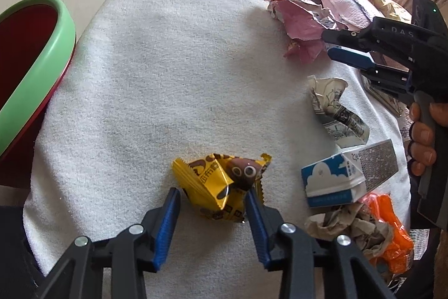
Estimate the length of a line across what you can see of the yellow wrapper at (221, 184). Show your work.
Actual size ≈ 4.0 cm
Edges: (221, 154), (221, 219)
Size in the image = 219 - 154 = 65 px
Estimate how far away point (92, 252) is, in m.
0.06
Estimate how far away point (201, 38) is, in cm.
17.2
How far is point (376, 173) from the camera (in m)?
0.12
